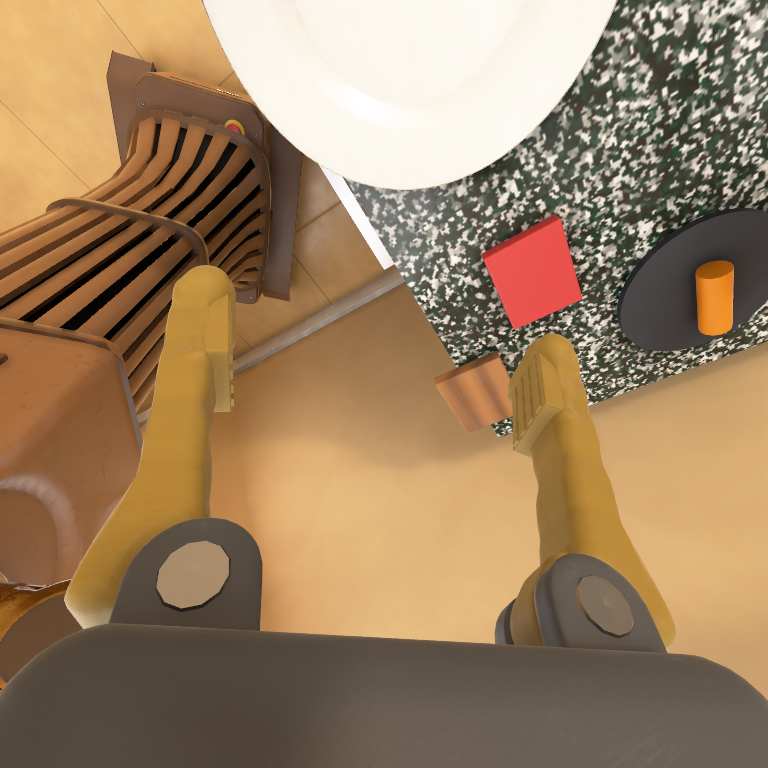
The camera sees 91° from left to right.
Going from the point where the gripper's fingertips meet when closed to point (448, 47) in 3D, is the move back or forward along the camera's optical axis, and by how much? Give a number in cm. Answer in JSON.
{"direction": "forward", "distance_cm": 12.0}

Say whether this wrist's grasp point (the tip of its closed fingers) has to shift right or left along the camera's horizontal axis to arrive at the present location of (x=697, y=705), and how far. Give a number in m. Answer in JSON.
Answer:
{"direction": "right", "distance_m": 0.035}

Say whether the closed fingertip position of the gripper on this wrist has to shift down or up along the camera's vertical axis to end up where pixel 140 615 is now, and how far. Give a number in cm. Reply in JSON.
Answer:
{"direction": "down", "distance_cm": 4.6}

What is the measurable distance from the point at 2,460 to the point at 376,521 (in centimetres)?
51.2

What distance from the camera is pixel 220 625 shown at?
0.048m

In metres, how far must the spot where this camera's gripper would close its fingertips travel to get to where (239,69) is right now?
0.246

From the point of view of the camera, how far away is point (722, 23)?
25.2 cm

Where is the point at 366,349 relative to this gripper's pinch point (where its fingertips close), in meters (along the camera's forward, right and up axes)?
(0.963, -0.052, 0.084)

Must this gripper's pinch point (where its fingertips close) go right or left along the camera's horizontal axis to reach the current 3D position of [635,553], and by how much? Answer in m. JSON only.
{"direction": "right", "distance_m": 0.049}

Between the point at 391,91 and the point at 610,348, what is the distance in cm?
34.4

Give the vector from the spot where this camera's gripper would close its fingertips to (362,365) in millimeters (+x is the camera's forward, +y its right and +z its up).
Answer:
(915, -61, 34)

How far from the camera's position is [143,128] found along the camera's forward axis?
84.9cm

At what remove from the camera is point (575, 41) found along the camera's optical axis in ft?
0.803

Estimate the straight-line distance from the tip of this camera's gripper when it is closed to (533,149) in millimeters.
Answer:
264

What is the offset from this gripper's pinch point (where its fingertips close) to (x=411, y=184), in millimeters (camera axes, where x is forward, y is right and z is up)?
(164, 21, 141)

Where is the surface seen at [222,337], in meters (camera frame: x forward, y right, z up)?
(0.096, -0.041, 0.012)

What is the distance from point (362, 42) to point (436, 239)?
0.148 m

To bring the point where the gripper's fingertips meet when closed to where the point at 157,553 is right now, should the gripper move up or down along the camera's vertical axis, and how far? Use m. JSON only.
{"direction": "down", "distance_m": 0.041}

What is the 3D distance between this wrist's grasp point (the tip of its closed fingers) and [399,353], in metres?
0.861

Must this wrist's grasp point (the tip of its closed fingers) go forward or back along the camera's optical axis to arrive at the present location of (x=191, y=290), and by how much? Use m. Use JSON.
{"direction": "back", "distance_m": 0.028}
